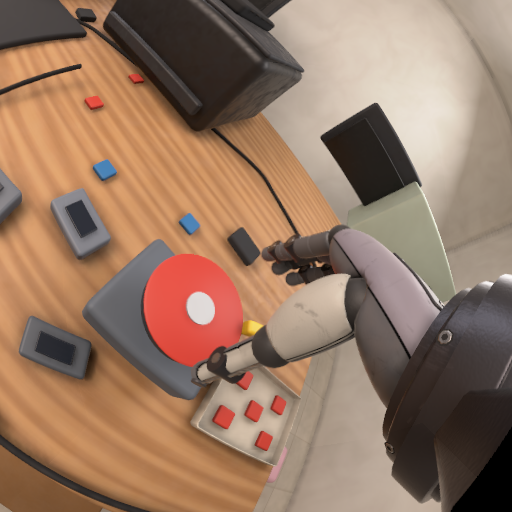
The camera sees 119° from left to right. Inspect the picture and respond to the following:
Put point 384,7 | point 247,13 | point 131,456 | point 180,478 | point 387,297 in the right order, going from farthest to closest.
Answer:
point 384,7 > point 247,13 > point 180,478 > point 131,456 > point 387,297

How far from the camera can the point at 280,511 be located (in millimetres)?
1108

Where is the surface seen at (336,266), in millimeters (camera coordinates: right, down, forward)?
(33, 4, 98)

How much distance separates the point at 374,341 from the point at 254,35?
77.7 centimetres

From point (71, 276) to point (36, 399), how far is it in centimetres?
23.0

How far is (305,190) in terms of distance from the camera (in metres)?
1.234

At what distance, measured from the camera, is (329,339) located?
0.077 m

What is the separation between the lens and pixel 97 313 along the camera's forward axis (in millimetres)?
279

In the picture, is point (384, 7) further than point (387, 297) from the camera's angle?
Yes

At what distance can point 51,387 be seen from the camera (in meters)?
0.261

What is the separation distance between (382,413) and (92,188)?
2131mm

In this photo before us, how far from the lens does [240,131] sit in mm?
977

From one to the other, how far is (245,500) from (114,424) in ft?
1.269

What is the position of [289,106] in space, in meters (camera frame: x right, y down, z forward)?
(0.321, -1.435, 2.055)

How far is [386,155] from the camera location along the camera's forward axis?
1.297 m

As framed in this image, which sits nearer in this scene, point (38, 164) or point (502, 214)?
point (38, 164)

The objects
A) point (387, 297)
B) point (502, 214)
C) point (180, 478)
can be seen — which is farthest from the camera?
point (502, 214)

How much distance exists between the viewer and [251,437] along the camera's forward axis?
490mm

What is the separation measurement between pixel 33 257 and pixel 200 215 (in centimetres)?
42.9

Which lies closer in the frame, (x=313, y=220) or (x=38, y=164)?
(x=38, y=164)

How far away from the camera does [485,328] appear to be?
0.030 meters

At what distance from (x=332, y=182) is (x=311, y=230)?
1496mm

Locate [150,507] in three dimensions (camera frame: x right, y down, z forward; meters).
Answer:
(-0.201, 0.480, 0.261)
